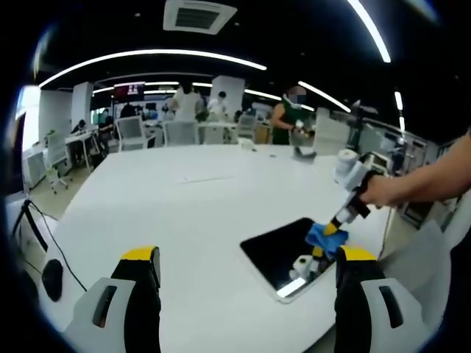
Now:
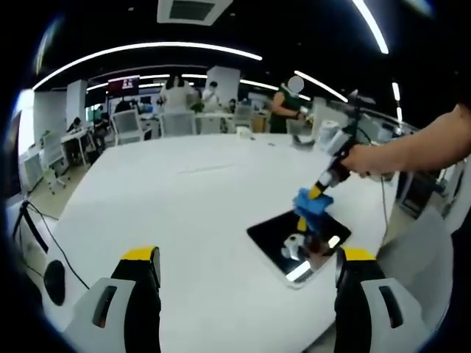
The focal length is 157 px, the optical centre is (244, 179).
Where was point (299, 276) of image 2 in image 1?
[292, 292]
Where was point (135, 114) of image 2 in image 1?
[139, 120]
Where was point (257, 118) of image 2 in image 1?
[260, 128]
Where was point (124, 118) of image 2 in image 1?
[128, 123]
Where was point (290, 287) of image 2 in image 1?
[280, 302]
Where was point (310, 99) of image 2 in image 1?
[314, 110]
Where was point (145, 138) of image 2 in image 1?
[148, 146]
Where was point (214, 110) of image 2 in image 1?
[218, 119]
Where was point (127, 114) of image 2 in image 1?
[131, 120]
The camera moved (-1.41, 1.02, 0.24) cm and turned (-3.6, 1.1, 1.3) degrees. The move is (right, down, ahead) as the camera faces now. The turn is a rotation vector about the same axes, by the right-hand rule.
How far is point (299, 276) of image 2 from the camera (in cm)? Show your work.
Match in image 1: (292, 292)
Lens distortion: too large to triangulate
Estimated depth ~ 21.5 cm
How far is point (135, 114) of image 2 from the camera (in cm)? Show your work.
Match in image 1: (139, 120)
Lens distortion: too large to triangulate
Estimated depth ~ 148.0 cm
